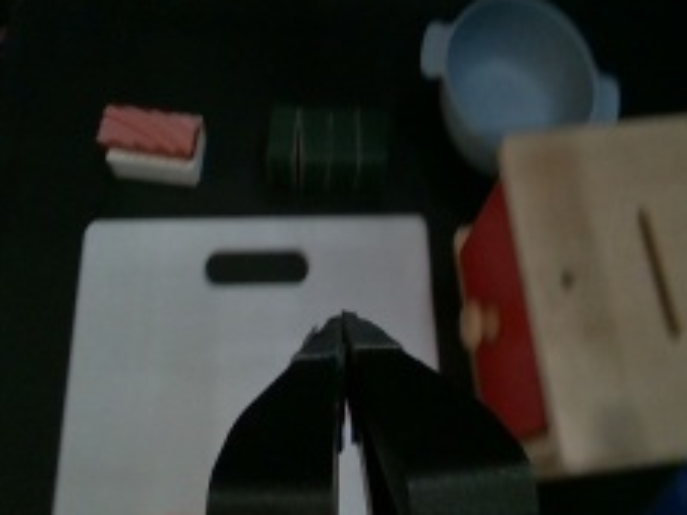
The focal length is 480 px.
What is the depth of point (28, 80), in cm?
41.7
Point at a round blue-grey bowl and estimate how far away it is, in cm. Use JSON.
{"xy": [522, 68], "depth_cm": 40.8}
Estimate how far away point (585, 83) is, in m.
0.371
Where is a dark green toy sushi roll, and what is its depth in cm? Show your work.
Location: (325, 137)
Endpoints: (268, 150), (389, 155)
Span in pixels = √((389 − 268)² + (155 − 150)²) = 121 px
Actual span ≈ 9.3 cm
Depth = focal length × actual span ÷ span in pixels = 480 × 9.3 ÷ 121 = 36.9 cm
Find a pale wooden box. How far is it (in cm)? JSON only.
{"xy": [624, 252], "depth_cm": 26.2}
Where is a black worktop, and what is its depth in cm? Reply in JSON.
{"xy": [234, 31], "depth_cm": 42.8}
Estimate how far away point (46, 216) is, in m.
0.381
